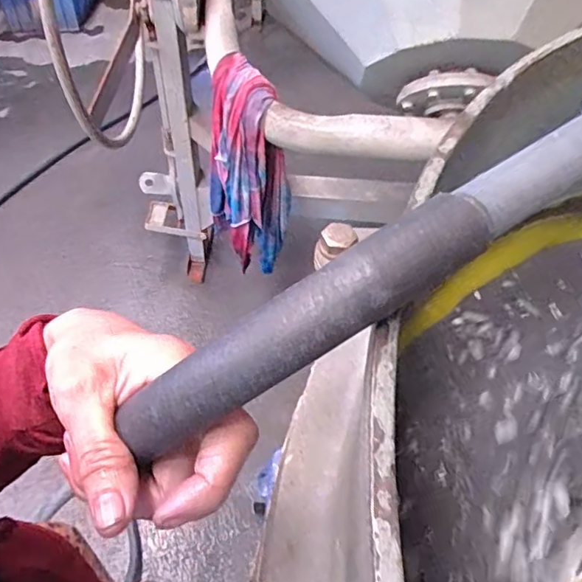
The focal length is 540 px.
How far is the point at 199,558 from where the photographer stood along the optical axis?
1297mm

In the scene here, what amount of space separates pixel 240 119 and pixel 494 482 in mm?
829

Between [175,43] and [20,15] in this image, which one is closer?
[175,43]

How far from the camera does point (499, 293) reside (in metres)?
0.463

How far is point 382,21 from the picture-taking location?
1080 mm

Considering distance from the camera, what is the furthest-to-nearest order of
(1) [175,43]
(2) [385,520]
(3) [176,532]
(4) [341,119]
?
1. (3) [176,532]
2. (1) [175,43]
3. (4) [341,119]
4. (2) [385,520]

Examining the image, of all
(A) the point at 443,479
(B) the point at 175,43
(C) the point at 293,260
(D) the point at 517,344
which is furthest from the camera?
(C) the point at 293,260

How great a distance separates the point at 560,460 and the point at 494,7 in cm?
74.0

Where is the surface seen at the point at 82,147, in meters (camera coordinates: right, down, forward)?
(-0.836, -0.572, 2.033)

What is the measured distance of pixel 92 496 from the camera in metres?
0.190

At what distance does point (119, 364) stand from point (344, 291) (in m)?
0.102

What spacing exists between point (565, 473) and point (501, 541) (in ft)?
0.391

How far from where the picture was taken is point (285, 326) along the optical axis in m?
0.170

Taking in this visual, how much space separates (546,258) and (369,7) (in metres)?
0.782

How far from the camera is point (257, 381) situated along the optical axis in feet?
0.573

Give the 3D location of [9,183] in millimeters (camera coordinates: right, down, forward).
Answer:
(-1094, -418, 1963)

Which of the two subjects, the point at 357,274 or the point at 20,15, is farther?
the point at 20,15

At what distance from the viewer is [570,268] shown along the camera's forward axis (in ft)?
1.603

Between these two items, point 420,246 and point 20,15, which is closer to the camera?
point 420,246

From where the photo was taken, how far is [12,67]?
7.679ft

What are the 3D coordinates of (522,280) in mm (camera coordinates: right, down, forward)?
(196, -11, 482)

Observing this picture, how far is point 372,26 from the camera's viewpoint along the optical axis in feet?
3.581

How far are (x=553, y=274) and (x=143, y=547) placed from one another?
1.171 metres
